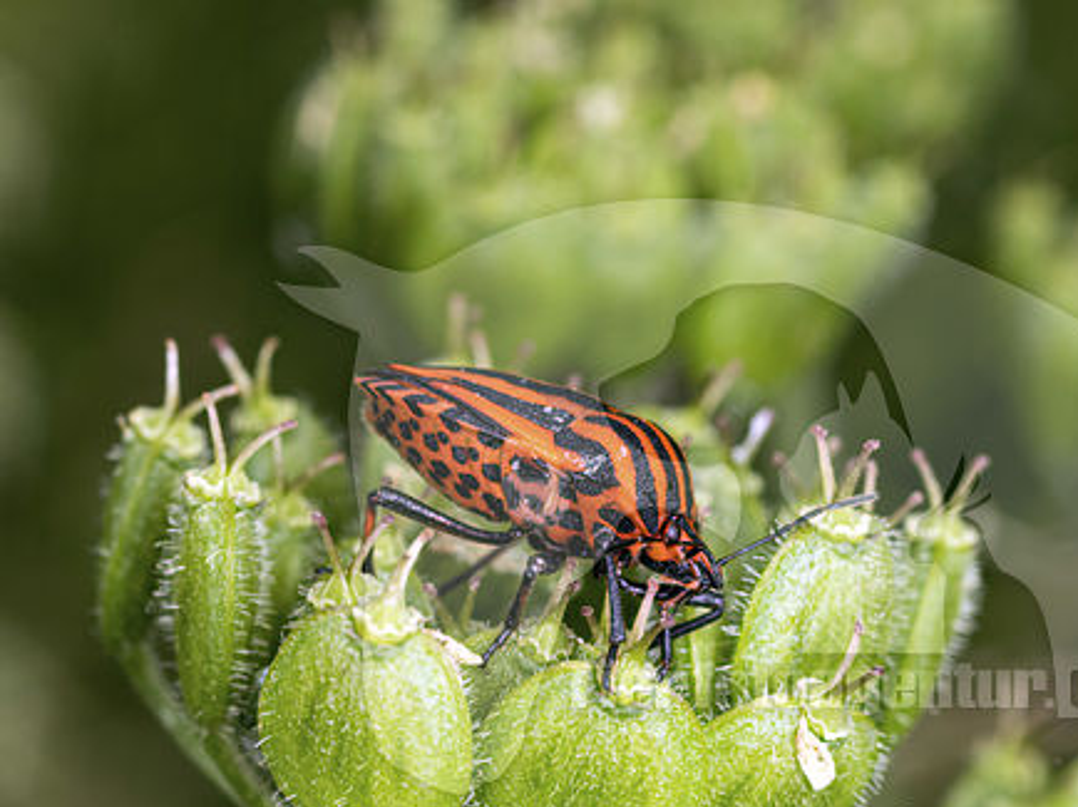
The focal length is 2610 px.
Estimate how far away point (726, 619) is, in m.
0.070
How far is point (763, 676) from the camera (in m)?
0.070
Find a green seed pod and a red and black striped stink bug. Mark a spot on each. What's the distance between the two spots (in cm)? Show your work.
Green seed pod: at (217, 582), depth ≈ 7.0 cm
Red and black striped stink bug: at (557, 485), depth ≈ 7.0 cm
Offset in the image plane ≈ 0.9 cm
Depth offset = 7.0 − 7.0 = 0.0 cm
Distance = √(offset in the image plane² + depth offset²) = √(0.9² + 0.0²) = 0.9 cm
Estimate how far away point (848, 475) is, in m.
0.072
